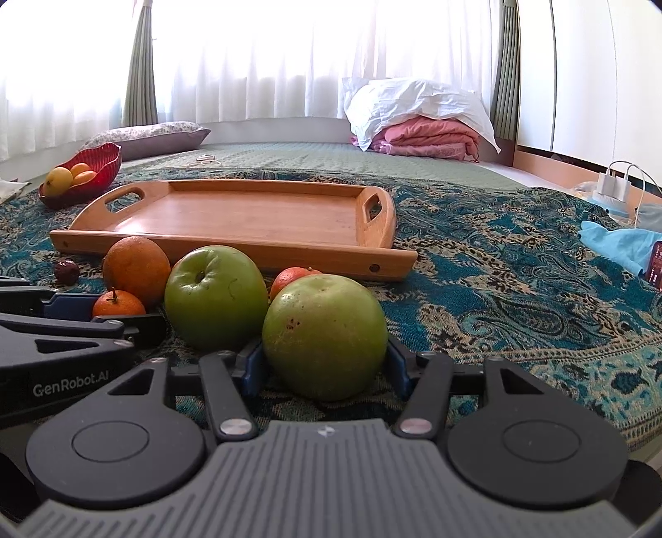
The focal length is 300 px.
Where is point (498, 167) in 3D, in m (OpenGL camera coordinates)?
(0.859, 0.480, -1.323)

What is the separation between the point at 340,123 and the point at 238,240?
1.615 m

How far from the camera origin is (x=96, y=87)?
1.124m

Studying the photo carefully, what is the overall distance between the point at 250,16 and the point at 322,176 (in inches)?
60.44

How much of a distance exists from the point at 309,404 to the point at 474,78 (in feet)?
6.484

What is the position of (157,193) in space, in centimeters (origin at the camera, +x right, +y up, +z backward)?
(-26.4, 10.9, -42.0)

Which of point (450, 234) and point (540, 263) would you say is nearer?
point (540, 263)

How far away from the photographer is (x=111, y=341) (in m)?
0.094

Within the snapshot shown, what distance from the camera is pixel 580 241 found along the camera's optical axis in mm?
346

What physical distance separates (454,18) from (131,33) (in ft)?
6.427

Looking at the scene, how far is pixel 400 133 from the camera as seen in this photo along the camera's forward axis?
124.4cm

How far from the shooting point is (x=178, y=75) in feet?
4.858

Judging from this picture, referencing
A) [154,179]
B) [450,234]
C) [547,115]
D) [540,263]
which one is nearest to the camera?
[540,263]

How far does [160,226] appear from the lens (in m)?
0.309

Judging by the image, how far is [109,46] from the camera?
1101 millimetres

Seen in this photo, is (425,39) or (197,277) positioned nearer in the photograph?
(197,277)

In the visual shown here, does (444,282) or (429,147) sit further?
(429,147)

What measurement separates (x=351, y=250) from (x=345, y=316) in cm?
11.4

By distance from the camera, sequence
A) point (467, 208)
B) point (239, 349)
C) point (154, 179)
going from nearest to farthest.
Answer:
point (239, 349) < point (467, 208) < point (154, 179)

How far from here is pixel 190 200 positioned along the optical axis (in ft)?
1.324

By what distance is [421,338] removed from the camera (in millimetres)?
170

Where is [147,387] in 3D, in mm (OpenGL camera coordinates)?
(-53, -37, -75)

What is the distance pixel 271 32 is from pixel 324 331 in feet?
6.155
